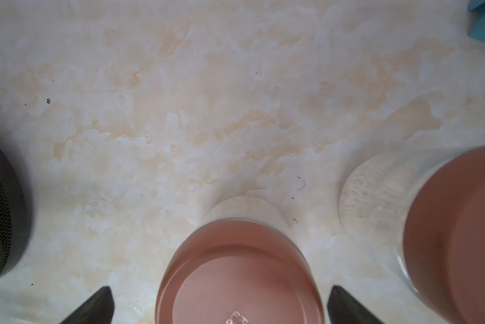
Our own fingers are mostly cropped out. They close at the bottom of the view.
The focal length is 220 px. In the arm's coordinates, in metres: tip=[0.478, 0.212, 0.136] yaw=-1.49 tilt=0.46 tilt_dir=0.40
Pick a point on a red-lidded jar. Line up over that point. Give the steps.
Red-lidded jar: at (239, 301)
Going straight down, the gripper lands at: (223, 297)
Offset right in the image ≈ 0.007 m
Offset up in the image ≈ -0.002 m
Image right, in the arm's axes = (cos(yaw), sin(yaw)) = (cos(-1.49), sin(-1.49)) = (0.081, -0.997)
Image up, in the arm's axes = (-sin(yaw), cos(yaw)) = (0.997, 0.081)
Move = offset right × image right + offset up × image up = 0.007 × (0.081, -0.997) + (-0.002) × (0.997, 0.081) = (-0.001, -0.007) m
Target = tip + move = (0.478, 0.212) + (-0.001, -0.007) = (0.477, 0.205) m
Length of the move = √((-0.001)² + (-0.007)²) = 0.007 m
Lined up to begin with (within 0.02 m)? 0.007 < 0.02, so yes
